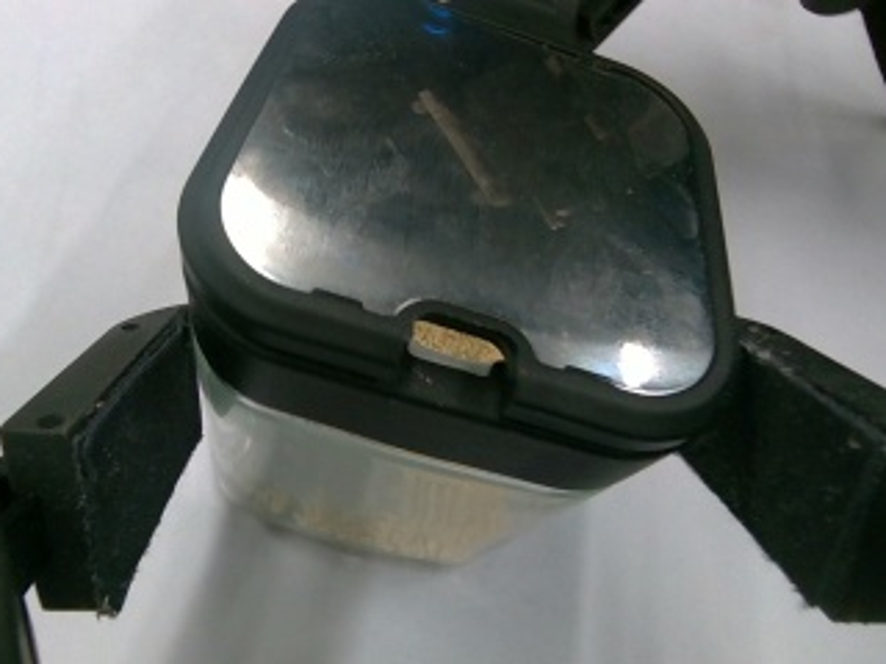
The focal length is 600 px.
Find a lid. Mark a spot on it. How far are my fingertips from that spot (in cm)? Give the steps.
Where the fingertips would meet: at (427, 342), depth ~ 11.2 cm
Lid: at (460, 170), depth ~ 9.2 cm
Ahead = object depth - fingertip depth = 9.2 - 11.2 = -2.0 cm
Right of the fingertips ~ 0.3 cm
Down from the fingertips ~ -2.7 cm
Total distance = sqrt(ahead**2 + right**2 + down**2) = sqrt((-2.0)**2 + 0.3**2 + (-2.7)**2) = 3.4 cm
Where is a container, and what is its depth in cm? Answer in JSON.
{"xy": [452, 242], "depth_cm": 8.4}
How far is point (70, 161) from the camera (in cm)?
18.1
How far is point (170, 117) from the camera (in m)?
0.198
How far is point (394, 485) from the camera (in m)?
0.101
